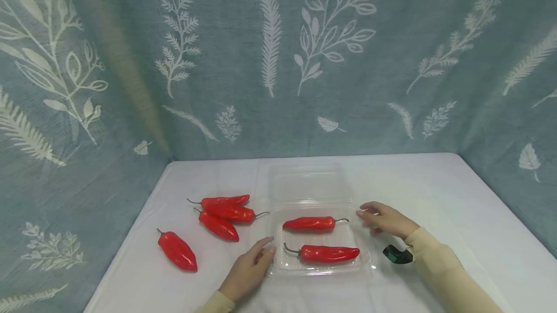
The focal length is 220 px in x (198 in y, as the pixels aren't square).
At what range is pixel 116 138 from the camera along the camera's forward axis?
1.579ft

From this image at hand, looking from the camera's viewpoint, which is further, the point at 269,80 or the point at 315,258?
the point at 269,80

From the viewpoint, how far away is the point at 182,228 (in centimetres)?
53.0

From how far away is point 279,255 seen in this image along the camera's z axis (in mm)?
492

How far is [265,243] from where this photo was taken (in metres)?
0.465

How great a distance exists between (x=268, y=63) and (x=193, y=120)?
0.287m

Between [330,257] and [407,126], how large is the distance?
0.484m

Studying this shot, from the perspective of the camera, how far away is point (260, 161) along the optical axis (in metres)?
0.716

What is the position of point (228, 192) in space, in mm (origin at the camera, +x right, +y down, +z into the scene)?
(-170, 115, 610)

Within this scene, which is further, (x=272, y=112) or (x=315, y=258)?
(x=272, y=112)

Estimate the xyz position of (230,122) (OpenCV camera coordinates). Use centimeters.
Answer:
(-16.9, -10.9, 62.7)

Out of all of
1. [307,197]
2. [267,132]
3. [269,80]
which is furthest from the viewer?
[267,132]

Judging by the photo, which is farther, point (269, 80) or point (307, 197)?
point (307, 197)

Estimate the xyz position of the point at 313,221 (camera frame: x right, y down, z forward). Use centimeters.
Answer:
(6.3, 18.2, 53.6)

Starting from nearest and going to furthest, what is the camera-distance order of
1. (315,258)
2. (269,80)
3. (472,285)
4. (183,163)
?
(472,285) < (315,258) < (269,80) < (183,163)

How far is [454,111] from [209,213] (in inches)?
29.47

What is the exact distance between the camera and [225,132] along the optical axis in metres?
0.655

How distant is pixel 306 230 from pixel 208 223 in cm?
24.1

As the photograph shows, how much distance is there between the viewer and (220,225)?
0.520m

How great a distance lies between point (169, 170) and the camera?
2.306 feet

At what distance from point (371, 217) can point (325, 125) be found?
0.318 meters

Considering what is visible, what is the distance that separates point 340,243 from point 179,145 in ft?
1.914

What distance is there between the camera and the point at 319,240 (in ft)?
1.707
